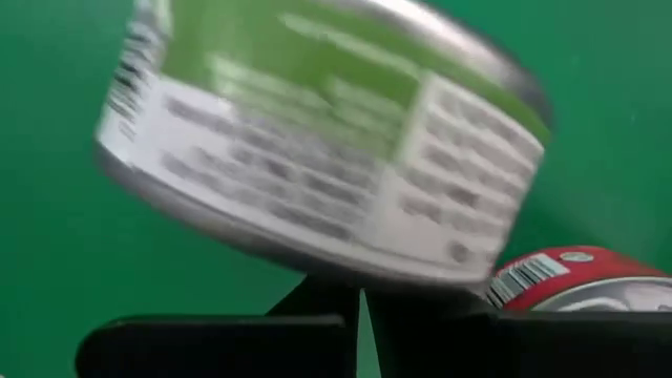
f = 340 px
Query: Depth reading at the spot at pixel (x=590, y=265) in centimetres?
Result: 10.0 centimeters.
Query: Find the distance between the spot at pixel (x=525, y=29) and the camera. (Unit: centimetres)
Result: 11.2 centimeters.
Query: So how far away from us is the spot at pixel (x=250, y=302) in this picture in centimetres?
Result: 13.5 centimeters.
Query: From where this photo was taken, how far away is the spot at pixel (x=601, y=183) in centimetres?
Result: 11.4 centimeters.
Query: camera to the spot at pixel (x=519, y=349) distance pls
(Unit: centimetres)
Result: 3.5 centimeters.
